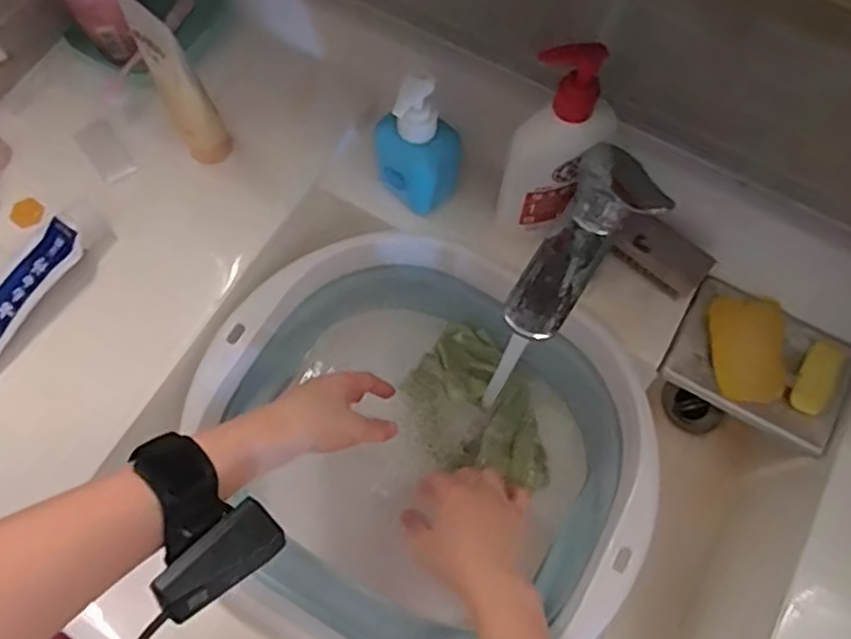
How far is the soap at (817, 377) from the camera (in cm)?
53.5
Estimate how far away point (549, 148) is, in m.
0.46
